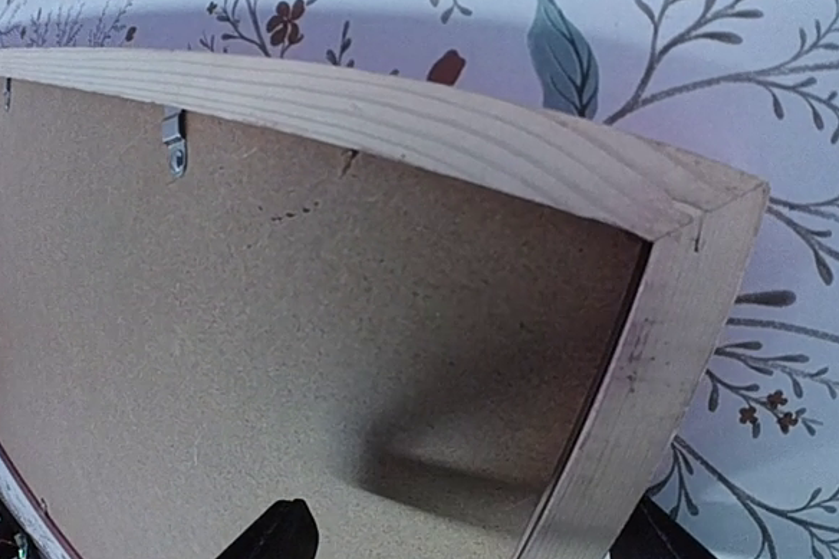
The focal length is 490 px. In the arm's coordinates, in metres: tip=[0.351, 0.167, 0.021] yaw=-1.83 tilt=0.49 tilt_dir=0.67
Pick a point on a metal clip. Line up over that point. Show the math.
Metal clip: pixel (173, 119)
Where the gripper would land: (469, 510)
Error right in the image ≈ -0.084 m
Error up in the image ≈ 0.093 m
Image right, in the arm's axes = (cos(yaw), sin(yaw)) = (cos(-1.83), sin(-1.83)) = (-0.256, -0.967)
Image up, in the arm's axes = (-sin(yaw), cos(yaw)) = (0.967, -0.256)
Move = error right × image right + error up × image up = -0.084 × (-0.256, -0.967) + 0.093 × (0.967, -0.256) = (0.111, 0.057) m
Target = tip + move = (0.351, 0.167) + (0.111, 0.057) = (0.462, 0.224) m
Length of the move = √(0.111² + 0.057²) = 0.125 m
Already lined up (within 0.02 m)? 0.125 ≥ 0.02, so no
